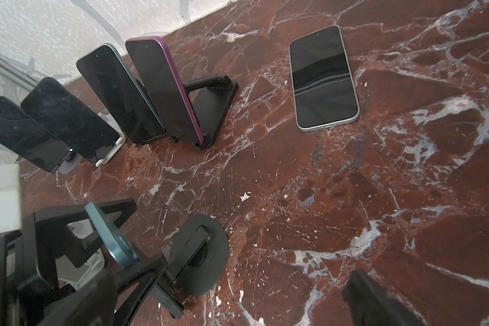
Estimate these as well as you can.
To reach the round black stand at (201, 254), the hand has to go left.
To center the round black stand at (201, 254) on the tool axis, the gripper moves 2.9 cm to the left and 15.3 cm down.
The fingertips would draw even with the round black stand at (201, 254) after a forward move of 14.0 cm.
